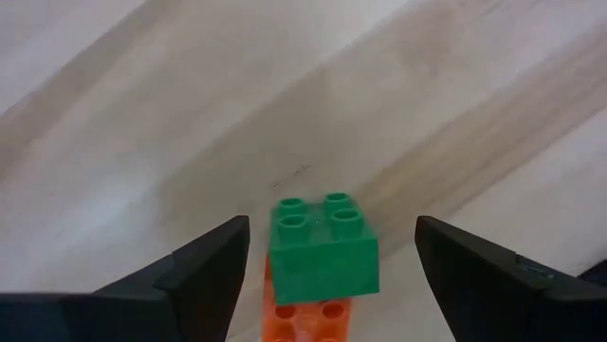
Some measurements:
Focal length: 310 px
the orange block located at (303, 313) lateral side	Left.
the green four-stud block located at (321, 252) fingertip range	1 in.
